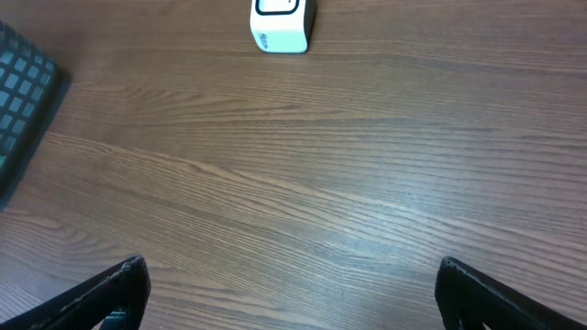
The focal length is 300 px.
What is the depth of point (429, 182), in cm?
37.5
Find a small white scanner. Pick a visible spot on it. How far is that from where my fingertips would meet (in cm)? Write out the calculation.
Where the fingertips would meet: at (290, 272), depth: about 9.5 cm
Small white scanner: at (282, 17), depth: about 44.4 cm
Ahead = object depth - fingertip depth = 44.4 - 9.5 = 34.9 cm
Right of the fingertips: about -1.3 cm
Down from the fingertips: about -25.3 cm
Total distance = sqrt(ahead^2 + right^2 + down^2) = sqrt(34.9^2 + (-1.3)^2 + (-25.3)^2) = 43.1 cm
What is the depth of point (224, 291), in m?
0.411
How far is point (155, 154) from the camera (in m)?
0.519
